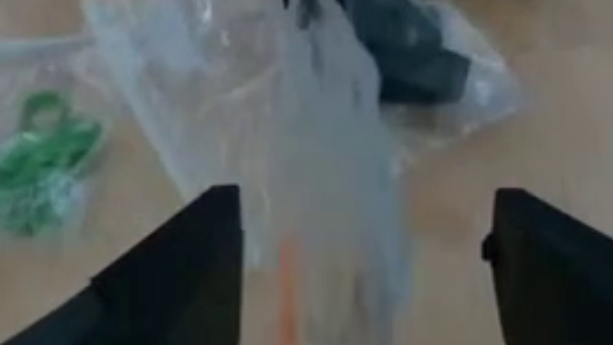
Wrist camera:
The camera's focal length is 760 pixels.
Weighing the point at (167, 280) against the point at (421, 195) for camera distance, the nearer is the point at (167, 280).
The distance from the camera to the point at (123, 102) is 359 millimetres.
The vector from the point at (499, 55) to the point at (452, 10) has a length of 34 millimetres.
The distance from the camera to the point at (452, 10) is 377 millimetres.
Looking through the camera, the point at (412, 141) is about 340 millimetres away.
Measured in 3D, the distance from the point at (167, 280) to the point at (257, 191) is 249 millimetres.
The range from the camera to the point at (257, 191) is 326 millimetres.
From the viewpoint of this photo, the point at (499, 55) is 365 millimetres away.
